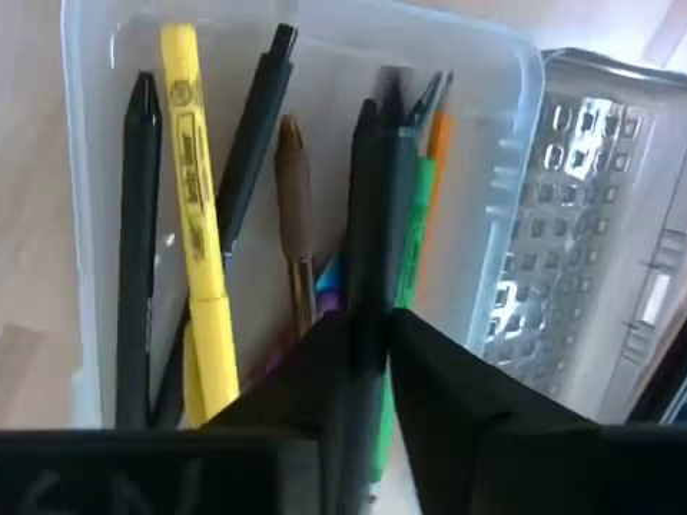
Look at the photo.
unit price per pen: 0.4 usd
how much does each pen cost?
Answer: each pen costs 0.4 usd.
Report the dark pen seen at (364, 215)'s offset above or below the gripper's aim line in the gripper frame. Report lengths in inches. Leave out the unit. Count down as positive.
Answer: -1.1
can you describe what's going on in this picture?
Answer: a dark gripper is reaching into a clear plastic bin that holds a mix of pens and markers, and it seems to be holding a dark pen. the bin sits on a light wood-look surface. next to it on the right is another clear container with a textured bottom.
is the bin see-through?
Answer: yes, it's clear plastic
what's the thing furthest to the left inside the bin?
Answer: a black pen
